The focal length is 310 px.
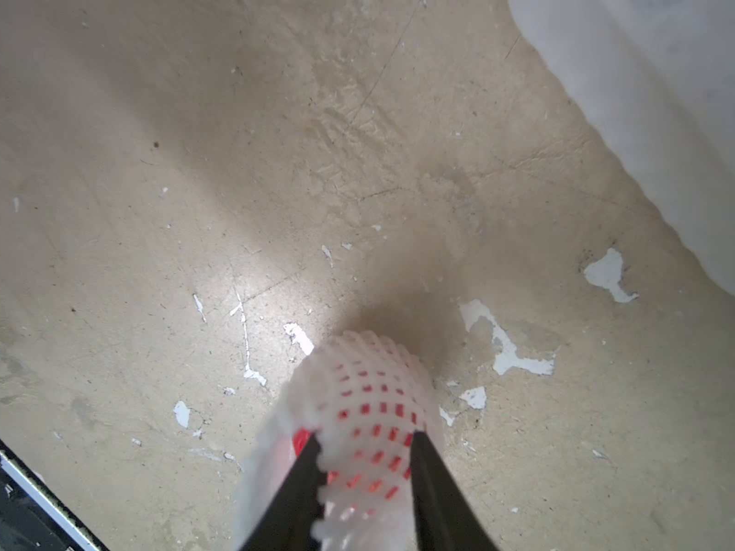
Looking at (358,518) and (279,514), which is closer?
(279,514)

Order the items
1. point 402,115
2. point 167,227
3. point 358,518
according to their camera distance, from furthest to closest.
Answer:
point 167,227 → point 402,115 → point 358,518

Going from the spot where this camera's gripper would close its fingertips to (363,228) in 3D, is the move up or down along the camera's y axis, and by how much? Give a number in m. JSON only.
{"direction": "up", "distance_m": 0.075}

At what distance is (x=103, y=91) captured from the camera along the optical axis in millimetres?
181

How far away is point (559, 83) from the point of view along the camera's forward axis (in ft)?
0.515

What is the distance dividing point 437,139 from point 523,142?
45 millimetres

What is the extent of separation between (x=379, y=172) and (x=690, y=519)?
0.266m

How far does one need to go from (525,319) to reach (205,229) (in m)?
0.195

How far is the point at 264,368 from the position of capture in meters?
0.198

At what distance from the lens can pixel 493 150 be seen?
0.542ft

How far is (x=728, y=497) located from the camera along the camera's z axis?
18.1cm

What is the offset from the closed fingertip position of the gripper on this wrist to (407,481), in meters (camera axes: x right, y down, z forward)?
(0.013, 0.012, 0.005)

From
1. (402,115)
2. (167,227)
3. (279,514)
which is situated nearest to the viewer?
(279,514)

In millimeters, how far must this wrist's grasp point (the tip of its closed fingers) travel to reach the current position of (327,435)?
14

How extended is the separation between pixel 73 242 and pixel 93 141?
0.202 ft

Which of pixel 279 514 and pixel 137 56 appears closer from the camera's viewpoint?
pixel 279 514

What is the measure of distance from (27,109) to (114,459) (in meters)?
0.220

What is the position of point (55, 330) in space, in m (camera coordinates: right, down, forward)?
(-0.211, 0.035, 0.209)

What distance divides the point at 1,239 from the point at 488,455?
33.9cm

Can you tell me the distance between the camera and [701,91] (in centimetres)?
9.7

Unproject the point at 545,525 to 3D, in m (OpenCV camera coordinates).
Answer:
(0.112, 0.147, 0.195)

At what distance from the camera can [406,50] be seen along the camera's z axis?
0.162m

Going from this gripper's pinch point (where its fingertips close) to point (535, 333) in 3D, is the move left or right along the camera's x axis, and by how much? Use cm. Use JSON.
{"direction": "right", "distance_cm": 9.6}

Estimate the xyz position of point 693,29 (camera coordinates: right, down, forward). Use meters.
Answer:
(0.102, -0.072, 0.096)

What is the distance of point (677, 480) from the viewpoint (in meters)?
0.182

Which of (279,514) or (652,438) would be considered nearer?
(279,514)

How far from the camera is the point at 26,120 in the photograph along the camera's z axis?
188 millimetres
